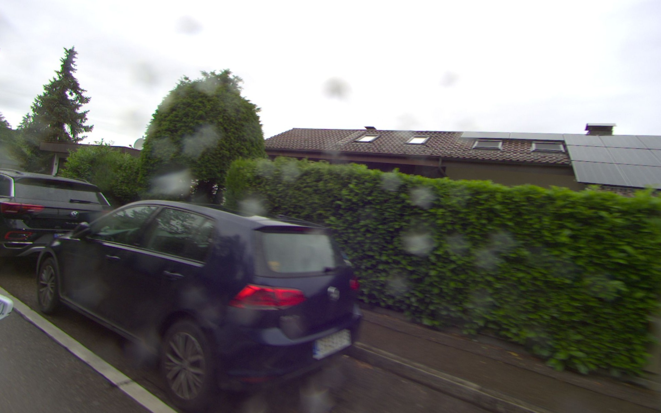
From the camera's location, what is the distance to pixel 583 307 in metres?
3.87

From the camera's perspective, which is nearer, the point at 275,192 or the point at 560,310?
the point at 560,310

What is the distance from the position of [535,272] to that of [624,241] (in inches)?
36.9

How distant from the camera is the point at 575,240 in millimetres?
3979

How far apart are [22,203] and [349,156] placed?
1069 centimetres

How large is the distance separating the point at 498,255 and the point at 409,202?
1334mm

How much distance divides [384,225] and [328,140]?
37.3 ft

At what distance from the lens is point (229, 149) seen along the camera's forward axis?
8.51m

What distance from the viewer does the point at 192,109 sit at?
8329 millimetres

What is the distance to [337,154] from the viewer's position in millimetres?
14315

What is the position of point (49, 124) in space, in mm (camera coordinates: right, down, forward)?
(-14401, -4488, 17337)

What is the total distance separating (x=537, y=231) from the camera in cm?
415

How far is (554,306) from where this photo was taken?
13.2 feet

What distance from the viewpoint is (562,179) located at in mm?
11510

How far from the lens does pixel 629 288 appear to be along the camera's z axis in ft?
12.2

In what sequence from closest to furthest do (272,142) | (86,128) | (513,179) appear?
(513,179), (272,142), (86,128)

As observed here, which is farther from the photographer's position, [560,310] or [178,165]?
[178,165]

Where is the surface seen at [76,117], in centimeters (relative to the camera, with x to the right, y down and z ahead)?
(-1386, -517, 1846)

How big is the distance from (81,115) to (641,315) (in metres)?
24.1

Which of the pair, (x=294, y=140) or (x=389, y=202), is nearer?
(x=389, y=202)

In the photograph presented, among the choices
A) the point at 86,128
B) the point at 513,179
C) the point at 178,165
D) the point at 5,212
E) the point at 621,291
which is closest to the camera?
the point at 621,291

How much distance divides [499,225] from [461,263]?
0.66m

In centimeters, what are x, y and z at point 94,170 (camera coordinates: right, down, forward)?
(-747, -135, 1067)
